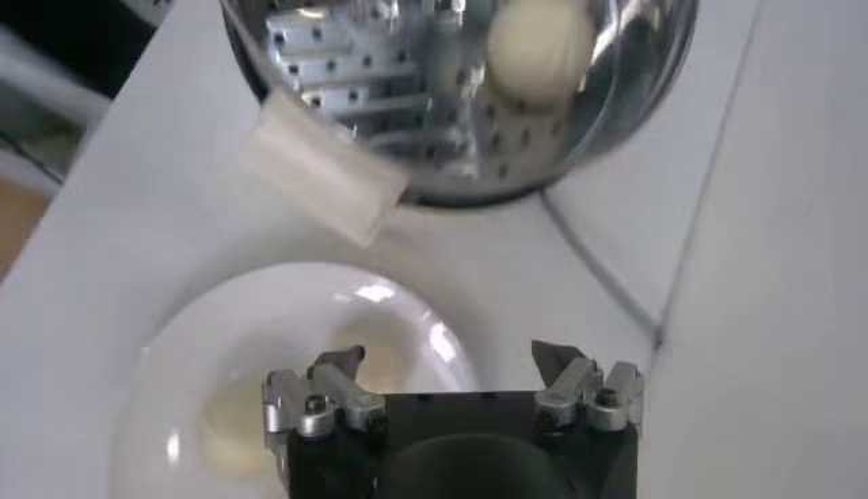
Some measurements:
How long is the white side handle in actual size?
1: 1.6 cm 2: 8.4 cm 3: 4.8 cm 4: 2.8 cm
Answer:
2
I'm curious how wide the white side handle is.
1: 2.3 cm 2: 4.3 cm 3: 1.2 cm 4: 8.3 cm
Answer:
2
